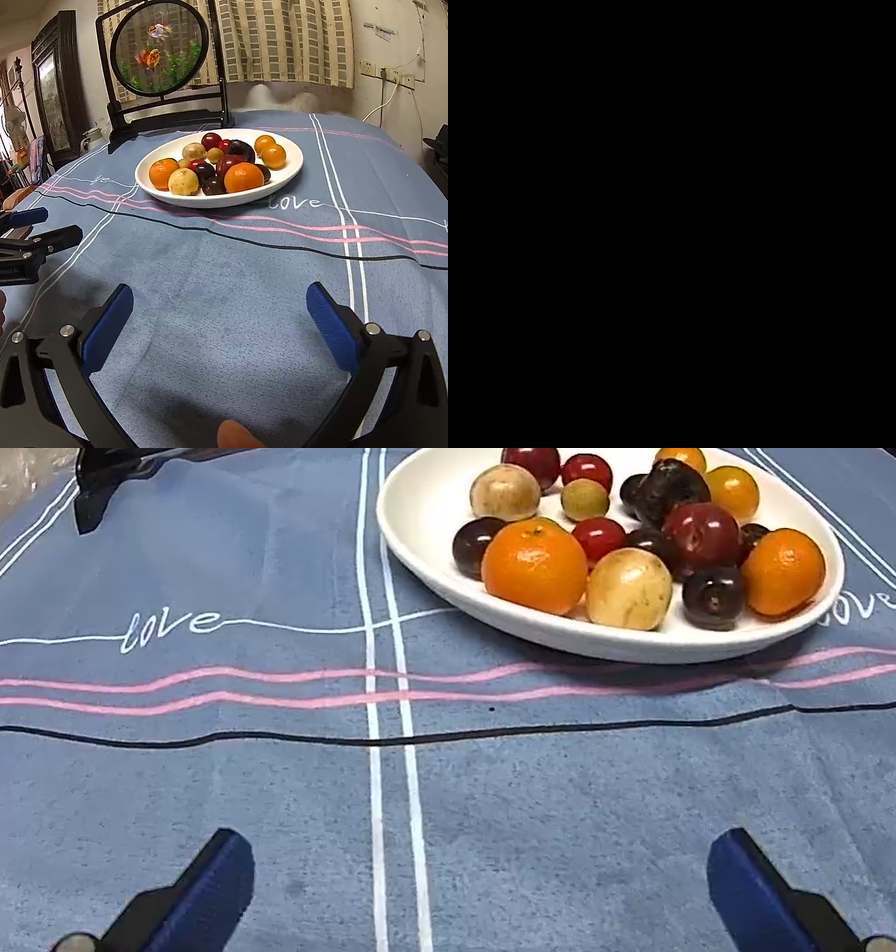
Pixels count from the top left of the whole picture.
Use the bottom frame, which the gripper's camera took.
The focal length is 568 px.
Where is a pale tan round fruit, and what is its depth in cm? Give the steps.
Location: (627, 587)
Edge pixels: (587, 581), (670, 597)
Apparent size = sqrt((670 - 587)^2 + (597 - 581)^2) = 85 px
Physical size: about 3.6 cm
Distance = focal length * physical size / apparent size = 568 * 3.6 / 85 = 24.1 cm
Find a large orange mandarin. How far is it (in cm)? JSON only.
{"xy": [536, 567], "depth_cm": 22.7}
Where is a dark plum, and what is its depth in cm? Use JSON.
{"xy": [712, 599], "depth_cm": 23.5}
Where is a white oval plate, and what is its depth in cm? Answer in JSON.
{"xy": [423, 520], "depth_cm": 30.4}
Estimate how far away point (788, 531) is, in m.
0.231
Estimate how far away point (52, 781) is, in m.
0.188
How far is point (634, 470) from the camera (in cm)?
36.2
